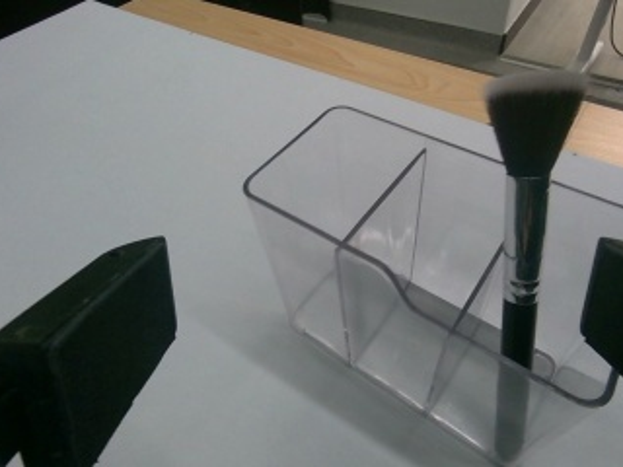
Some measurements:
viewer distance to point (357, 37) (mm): 1757
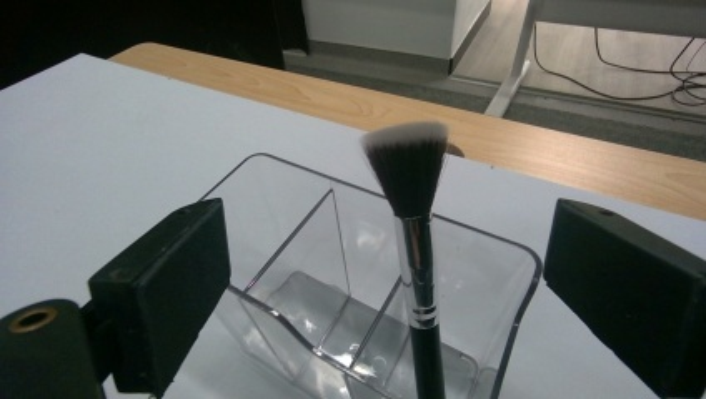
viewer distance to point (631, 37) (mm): 1749
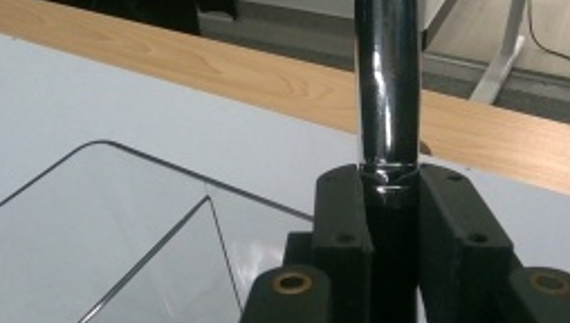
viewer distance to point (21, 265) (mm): 141
